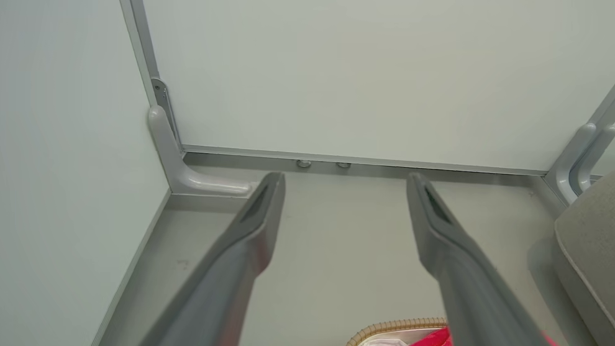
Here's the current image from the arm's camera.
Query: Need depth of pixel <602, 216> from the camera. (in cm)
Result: 44.2cm from the camera.
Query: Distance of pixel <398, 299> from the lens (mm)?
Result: I'd estimate 551mm.
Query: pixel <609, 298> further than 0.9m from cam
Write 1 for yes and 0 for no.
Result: 0
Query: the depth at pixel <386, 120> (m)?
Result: 0.647m from the camera.
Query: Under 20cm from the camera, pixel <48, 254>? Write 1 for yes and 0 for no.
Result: 0
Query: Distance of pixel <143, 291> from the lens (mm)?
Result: Pixel <143, 291> sits about 544mm away.
